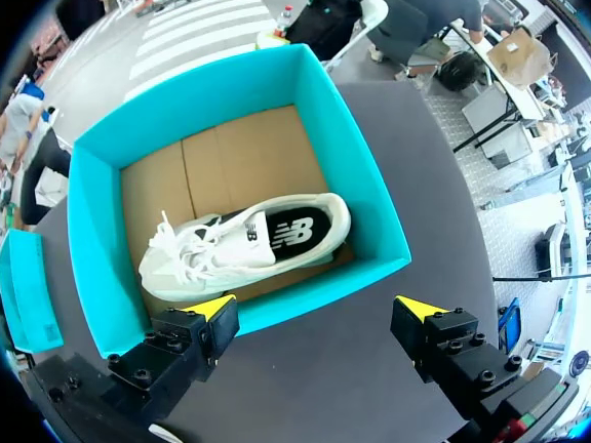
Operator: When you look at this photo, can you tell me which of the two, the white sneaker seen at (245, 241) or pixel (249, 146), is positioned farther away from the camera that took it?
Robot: Pixel (249, 146) sits farther back.
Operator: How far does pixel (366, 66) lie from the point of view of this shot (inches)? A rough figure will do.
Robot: Its depth is about 53 in.
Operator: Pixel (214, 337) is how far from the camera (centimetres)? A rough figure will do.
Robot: The camera is 8 cm from pixel (214, 337).
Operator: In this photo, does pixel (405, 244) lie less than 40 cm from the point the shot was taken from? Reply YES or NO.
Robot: YES
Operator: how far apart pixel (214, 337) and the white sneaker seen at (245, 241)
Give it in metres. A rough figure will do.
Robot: I'd say 0.13 m.
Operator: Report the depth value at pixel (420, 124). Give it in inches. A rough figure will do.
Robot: Its depth is about 15 in.
